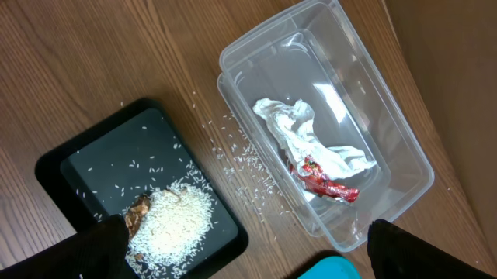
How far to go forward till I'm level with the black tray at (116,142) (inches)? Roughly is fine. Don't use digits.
Ten inches

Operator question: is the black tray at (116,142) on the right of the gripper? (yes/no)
No

